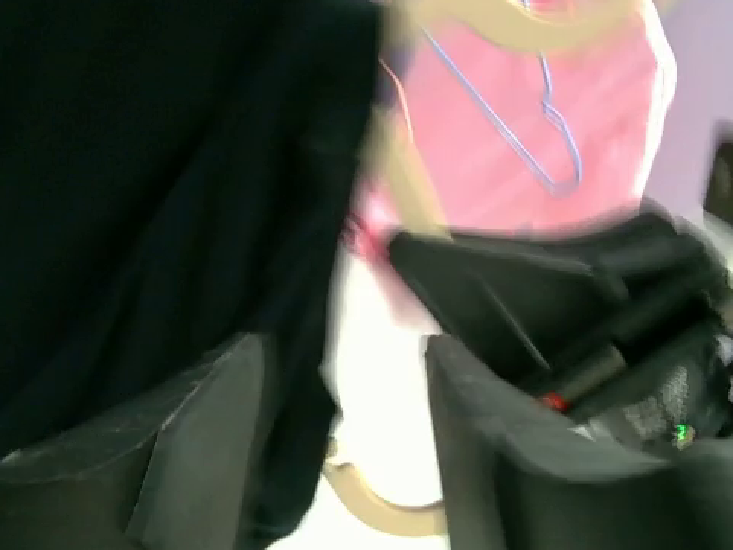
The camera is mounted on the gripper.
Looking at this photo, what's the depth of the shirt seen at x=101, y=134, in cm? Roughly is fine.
Approx. 19 cm.

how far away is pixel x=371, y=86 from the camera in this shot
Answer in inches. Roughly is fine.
Approx. 8 in.

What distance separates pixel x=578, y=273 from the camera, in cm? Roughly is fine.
Approx. 23 cm.

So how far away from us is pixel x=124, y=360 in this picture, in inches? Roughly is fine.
Approx. 8 in.

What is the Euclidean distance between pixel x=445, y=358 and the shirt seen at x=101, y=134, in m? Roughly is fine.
Approx. 0.13 m.

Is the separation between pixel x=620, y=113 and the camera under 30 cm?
No.

